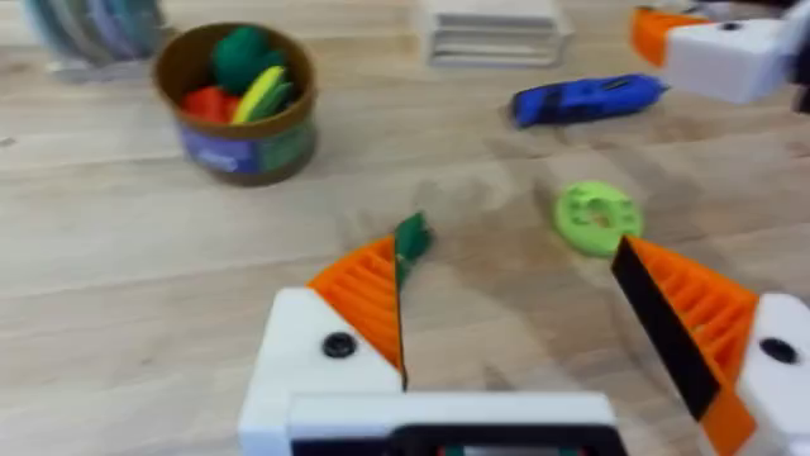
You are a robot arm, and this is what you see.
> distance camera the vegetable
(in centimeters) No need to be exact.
43 cm.
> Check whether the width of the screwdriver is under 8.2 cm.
Yes.
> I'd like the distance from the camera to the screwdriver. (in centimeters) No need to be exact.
55 cm.
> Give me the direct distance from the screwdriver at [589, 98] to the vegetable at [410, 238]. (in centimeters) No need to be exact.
30 cm.
